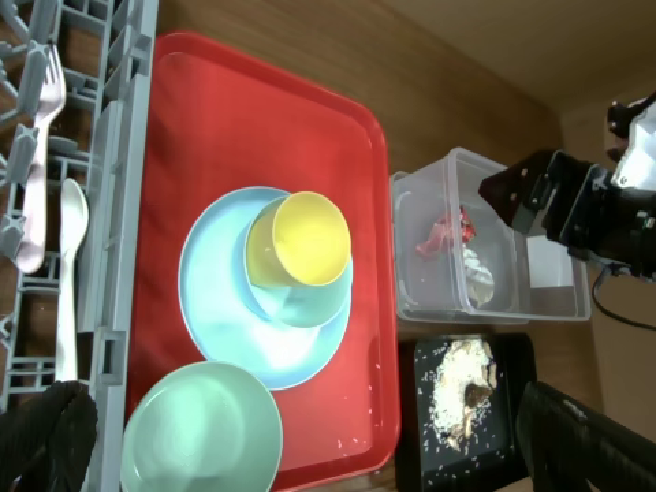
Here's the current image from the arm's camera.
Of the white spoon located at (x=71, y=274) and the surface at (x=187, y=301), the shallower in depth is the white spoon located at (x=71, y=274).
From the viewpoint of this photo, the surface at (x=79, y=89) is 12.9 inches away.
As the crow flies, the white spoon located at (x=71, y=274) to the surface at (x=187, y=301) is 3.9 inches.
The distance from the camera to the surface at (x=110, y=320) is 9.5 inches.
